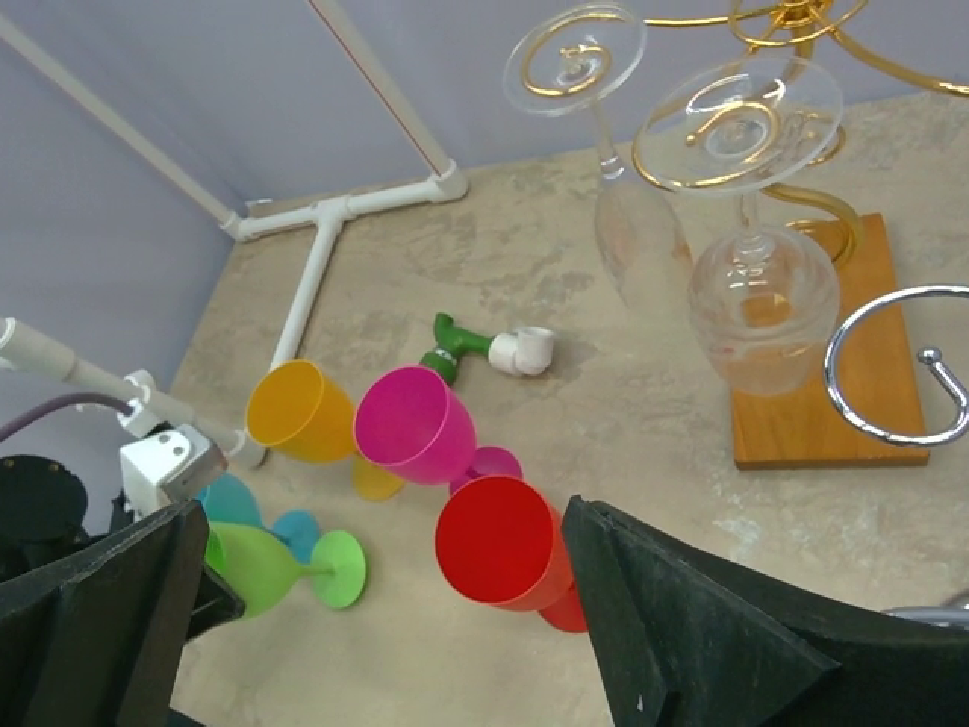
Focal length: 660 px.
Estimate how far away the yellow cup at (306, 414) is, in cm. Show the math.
Actual size ≈ 8.0 cm
Edge pixels: (289, 455), (323, 374)
Apparent size = √((323 - 289)² + (455 - 374)²) = 88 px
Depth = focal length · actual size / apparent size = 660 · 8.0 / 88 = 60.0 cm
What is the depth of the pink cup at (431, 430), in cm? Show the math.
Actual size ≈ 9.8 cm
Edge pixels: (363, 399), (474, 450)
Apparent size = √((474 - 363)² + (450 - 399)²) = 122 px
Depth = focal length · actual size / apparent size = 660 · 9.8 / 122 = 53.0 cm
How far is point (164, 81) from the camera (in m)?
0.882
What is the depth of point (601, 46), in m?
0.310
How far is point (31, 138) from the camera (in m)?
0.821
